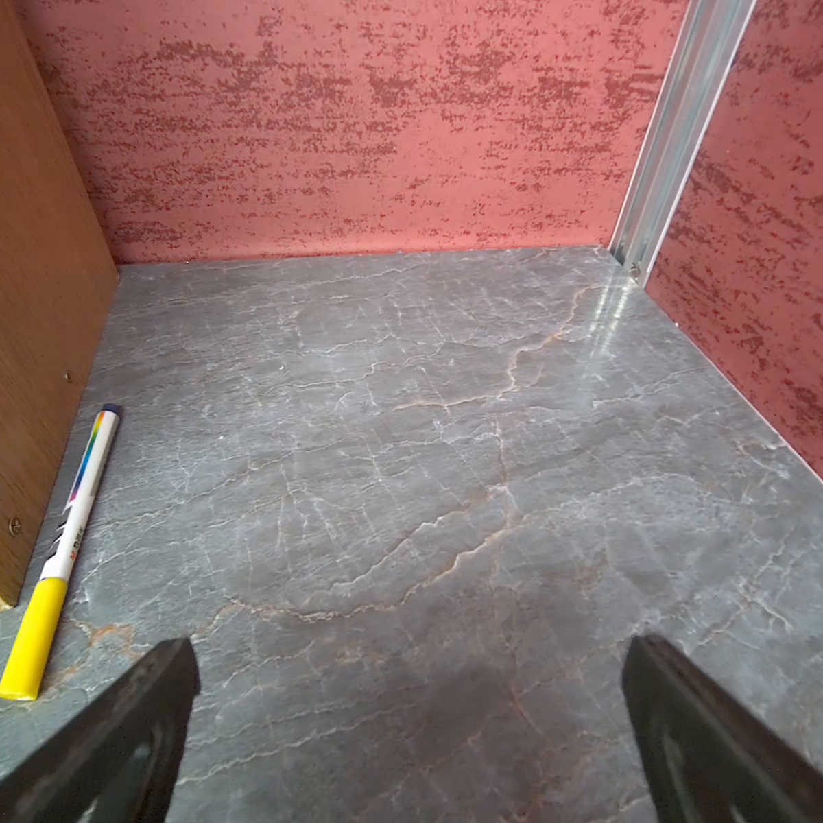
How far is the yellow highlighter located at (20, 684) beyond where the jaws currently end, along the gripper axis? Give it in centimetres. Answer: 4.0
What would it take, sideways and vertically, for the arm to point at the yellow highlighter? Give it in centimetres. Answer: left by 13.6; down by 6.7
